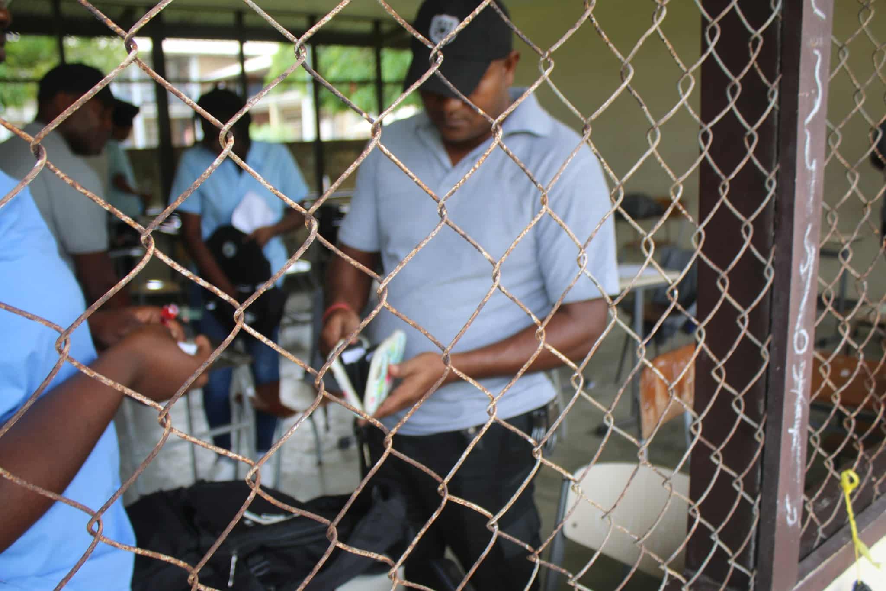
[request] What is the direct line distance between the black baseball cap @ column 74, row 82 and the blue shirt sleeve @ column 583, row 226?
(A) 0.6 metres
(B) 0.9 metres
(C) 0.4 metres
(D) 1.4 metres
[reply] D
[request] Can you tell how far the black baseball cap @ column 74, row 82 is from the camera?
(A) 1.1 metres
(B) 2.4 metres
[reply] B
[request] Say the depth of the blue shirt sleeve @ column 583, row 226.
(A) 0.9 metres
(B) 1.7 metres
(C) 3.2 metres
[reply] B
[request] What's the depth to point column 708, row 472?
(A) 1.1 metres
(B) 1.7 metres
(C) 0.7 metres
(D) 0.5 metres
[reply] B
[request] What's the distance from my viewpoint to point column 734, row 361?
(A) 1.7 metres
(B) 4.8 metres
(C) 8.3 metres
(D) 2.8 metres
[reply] A
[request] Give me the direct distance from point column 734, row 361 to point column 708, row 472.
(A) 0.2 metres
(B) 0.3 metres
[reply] A
